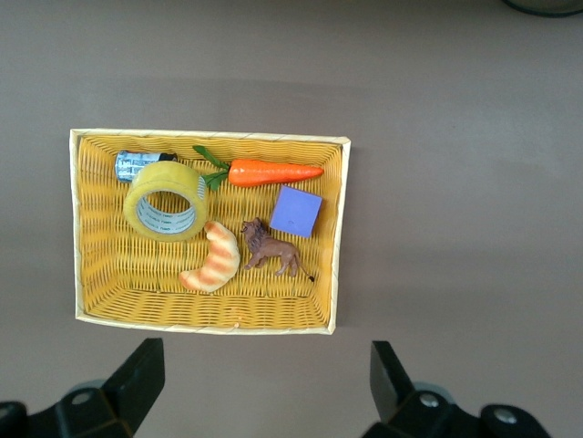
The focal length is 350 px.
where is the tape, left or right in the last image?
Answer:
left
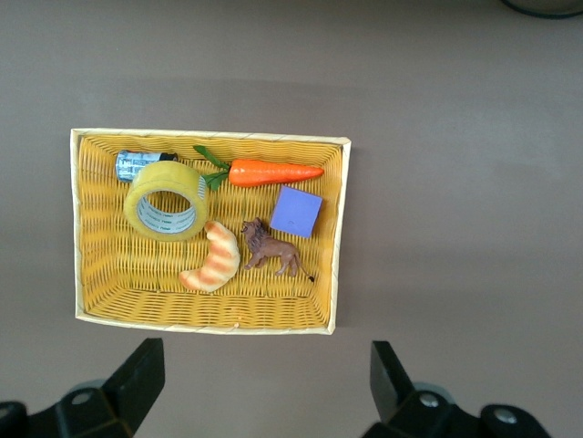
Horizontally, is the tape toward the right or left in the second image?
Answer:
left
